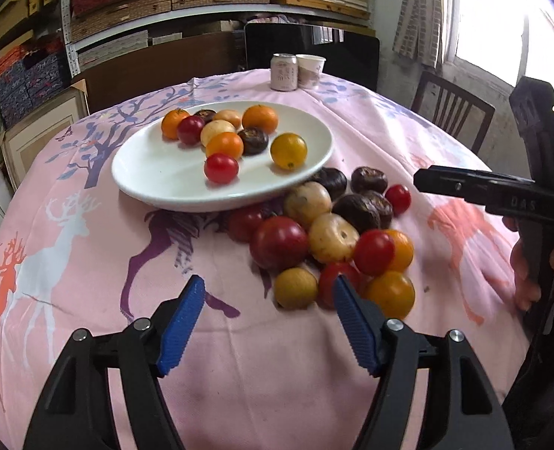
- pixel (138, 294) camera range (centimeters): 15
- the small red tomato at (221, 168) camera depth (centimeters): 20
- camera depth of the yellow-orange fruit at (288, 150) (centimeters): 21
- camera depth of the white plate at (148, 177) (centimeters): 22
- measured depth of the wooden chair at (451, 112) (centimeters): 65
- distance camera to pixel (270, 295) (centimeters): 16
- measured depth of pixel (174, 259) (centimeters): 17
